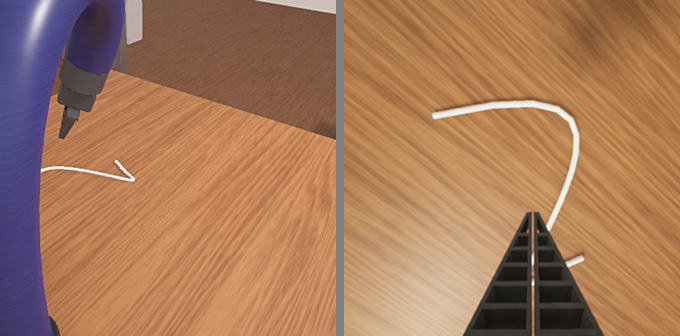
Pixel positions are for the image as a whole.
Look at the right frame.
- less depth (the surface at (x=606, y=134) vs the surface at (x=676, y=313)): The surface at (x=606, y=134)
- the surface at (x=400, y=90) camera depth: 23 centimetres
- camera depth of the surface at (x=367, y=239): 26 centimetres
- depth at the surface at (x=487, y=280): 27 centimetres
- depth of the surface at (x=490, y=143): 24 centimetres
